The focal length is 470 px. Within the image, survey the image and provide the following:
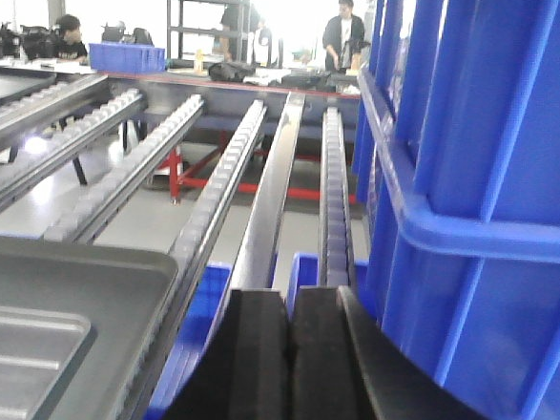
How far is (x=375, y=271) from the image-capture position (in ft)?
1.53

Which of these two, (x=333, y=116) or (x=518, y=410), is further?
(x=333, y=116)

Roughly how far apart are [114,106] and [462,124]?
89.0 centimetres

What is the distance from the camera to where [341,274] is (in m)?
0.50

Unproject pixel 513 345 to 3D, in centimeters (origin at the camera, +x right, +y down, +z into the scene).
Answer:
(14.8, 8.6, 30.4)

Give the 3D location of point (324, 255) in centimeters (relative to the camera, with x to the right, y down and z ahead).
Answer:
(5.2, 5.2, 54.4)

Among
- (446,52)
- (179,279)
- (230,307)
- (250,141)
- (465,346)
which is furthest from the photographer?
(250,141)

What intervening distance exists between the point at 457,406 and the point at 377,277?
0.39 m

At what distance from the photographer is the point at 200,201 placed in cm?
64.5

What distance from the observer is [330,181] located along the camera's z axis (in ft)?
2.39

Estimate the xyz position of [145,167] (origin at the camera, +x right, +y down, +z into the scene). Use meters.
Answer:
(-0.222, -0.070, 0.779)

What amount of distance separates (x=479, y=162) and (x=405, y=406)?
0.692 feet

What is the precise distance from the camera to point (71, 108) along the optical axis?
987 mm

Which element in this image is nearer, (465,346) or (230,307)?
(230,307)

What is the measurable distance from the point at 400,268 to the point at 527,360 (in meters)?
0.10

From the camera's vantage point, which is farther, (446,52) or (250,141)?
(250,141)

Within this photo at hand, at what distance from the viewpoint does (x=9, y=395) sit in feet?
1.13

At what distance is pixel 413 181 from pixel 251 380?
22.8 centimetres

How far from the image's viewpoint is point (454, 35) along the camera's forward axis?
242 mm

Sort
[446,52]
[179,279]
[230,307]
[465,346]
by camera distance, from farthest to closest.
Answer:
[179,279], [465,346], [446,52], [230,307]

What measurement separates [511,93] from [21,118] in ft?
2.82

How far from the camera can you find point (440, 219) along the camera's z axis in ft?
0.86

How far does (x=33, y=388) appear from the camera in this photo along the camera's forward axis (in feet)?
1.11
